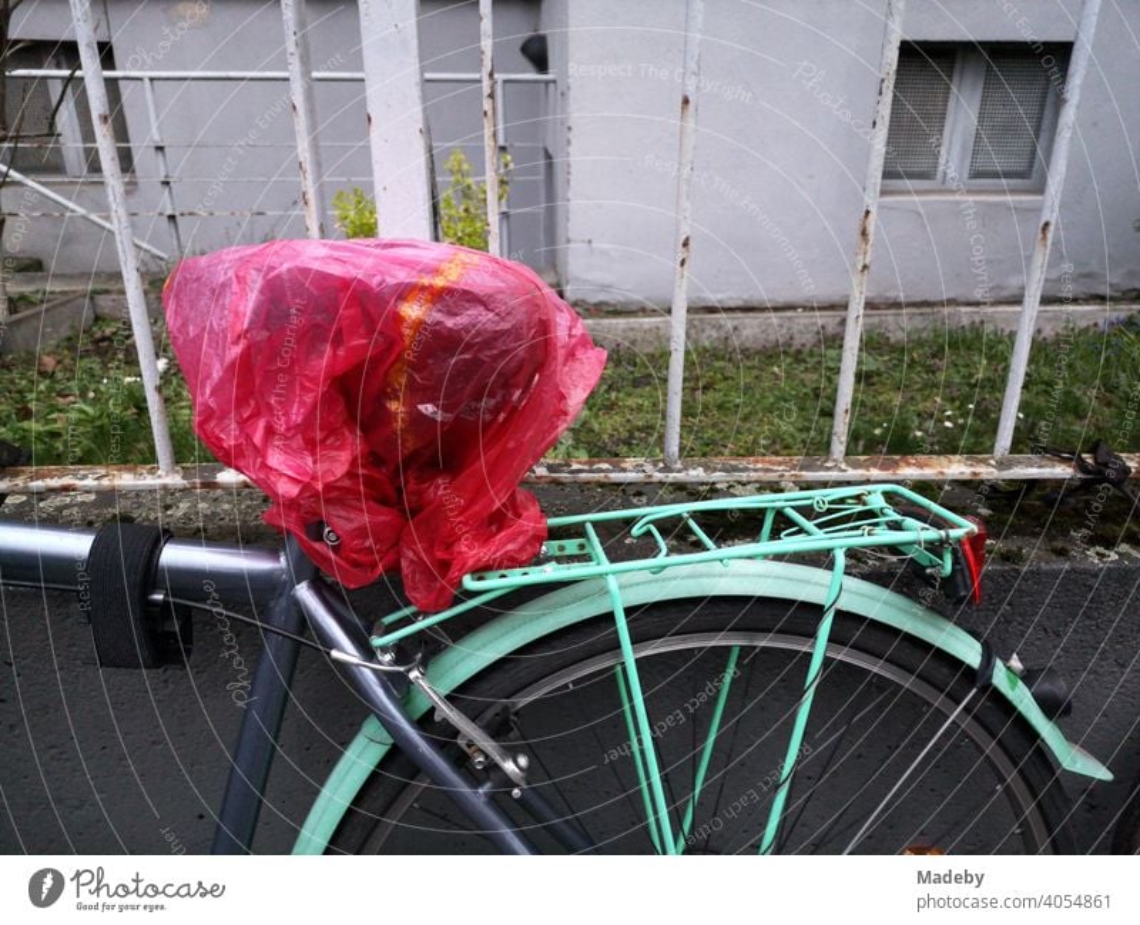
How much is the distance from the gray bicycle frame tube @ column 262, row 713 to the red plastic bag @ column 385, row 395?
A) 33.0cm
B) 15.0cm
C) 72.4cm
A) 33.0cm
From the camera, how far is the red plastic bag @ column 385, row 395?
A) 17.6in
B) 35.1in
B) 35.1in
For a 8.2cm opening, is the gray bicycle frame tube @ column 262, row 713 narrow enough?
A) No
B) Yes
B) Yes
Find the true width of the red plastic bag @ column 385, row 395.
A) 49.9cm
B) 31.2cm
B) 31.2cm
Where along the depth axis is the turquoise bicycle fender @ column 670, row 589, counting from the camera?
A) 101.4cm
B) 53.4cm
A) 101.4cm
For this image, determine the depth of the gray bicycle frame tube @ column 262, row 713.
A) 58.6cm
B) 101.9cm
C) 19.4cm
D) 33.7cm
B) 101.9cm
